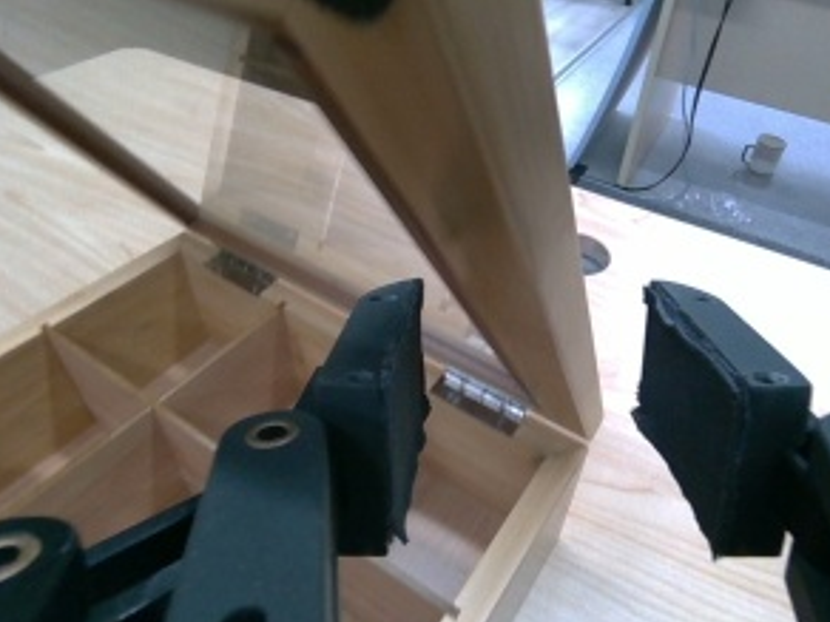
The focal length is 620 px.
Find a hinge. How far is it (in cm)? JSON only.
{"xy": [467, 393], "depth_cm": 25.2}
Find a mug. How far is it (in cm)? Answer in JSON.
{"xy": [763, 151], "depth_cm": 188.1}
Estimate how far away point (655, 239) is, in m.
0.471
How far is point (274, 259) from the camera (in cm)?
30.0
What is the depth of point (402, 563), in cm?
27.0
